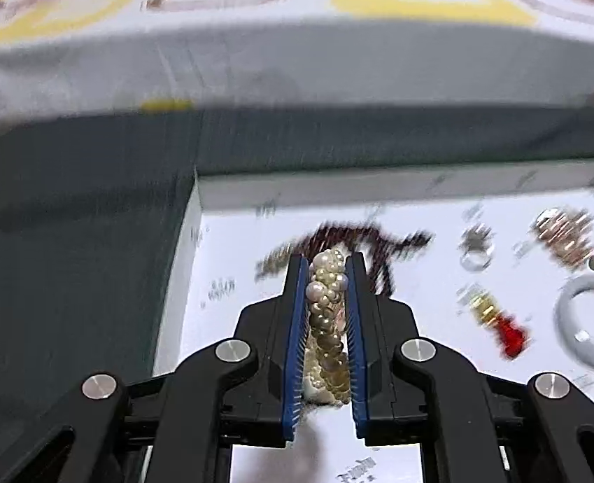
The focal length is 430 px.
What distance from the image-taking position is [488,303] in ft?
0.783

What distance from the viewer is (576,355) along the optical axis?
20.7 centimetres

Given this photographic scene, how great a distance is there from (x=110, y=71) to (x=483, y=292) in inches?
18.21

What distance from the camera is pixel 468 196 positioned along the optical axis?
30.4 centimetres

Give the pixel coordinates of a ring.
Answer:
(476,253)

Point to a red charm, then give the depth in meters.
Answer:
(505,327), 0.226 meters

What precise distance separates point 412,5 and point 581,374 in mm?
431

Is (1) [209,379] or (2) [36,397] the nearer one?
(1) [209,379]

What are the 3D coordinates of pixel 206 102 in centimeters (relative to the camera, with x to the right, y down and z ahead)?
(-10.3, -15.3, 46.0)

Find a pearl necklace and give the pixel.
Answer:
[327,312]

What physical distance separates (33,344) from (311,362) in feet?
0.661

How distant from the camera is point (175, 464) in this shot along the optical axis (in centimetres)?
5.8

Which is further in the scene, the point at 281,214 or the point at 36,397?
the point at 281,214

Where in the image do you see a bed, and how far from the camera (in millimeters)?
[257, 25], 425 millimeters

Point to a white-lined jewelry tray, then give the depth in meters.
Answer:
(397, 193), 0.301 meters

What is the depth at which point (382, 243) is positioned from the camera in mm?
276

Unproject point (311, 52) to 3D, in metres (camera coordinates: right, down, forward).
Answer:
(0.014, -0.201, 0.430)

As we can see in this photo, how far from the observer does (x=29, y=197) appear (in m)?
0.341

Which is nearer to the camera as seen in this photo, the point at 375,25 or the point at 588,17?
the point at 375,25

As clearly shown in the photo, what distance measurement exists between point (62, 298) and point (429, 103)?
40.1 centimetres

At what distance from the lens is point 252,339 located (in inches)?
3.68

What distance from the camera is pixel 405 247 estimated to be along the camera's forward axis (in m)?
0.277
